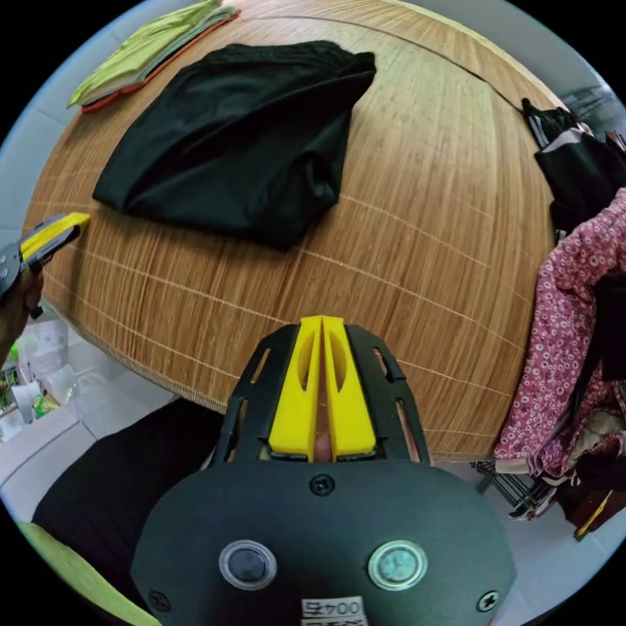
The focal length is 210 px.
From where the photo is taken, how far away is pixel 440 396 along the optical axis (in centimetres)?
18.0

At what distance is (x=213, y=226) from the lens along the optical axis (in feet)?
0.56

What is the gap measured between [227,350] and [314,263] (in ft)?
0.36

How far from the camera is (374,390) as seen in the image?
2.83 inches

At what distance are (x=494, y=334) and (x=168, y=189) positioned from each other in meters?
0.39

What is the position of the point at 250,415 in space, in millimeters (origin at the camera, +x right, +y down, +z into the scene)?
(-22, 35, 65)

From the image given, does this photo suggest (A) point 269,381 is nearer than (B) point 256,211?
Yes

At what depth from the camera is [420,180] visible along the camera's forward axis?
0.17 m

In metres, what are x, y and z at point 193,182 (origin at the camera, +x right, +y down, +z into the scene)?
(-0.122, -0.132, 0.167)

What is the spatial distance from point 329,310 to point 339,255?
48 mm

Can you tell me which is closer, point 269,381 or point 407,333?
point 269,381

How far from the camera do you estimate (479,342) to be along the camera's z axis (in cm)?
17.8

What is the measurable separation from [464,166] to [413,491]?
0.30 meters

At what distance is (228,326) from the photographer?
176 millimetres

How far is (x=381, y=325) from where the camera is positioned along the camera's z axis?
177mm

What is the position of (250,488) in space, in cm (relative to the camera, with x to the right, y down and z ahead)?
(-1.7, 4.5, 4.0)

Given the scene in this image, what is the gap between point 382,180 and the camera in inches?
6.73

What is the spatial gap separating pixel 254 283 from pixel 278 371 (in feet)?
0.36

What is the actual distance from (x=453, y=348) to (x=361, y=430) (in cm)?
17.4

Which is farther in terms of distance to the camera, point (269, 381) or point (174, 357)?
point (174, 357)

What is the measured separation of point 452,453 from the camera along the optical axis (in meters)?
0.18
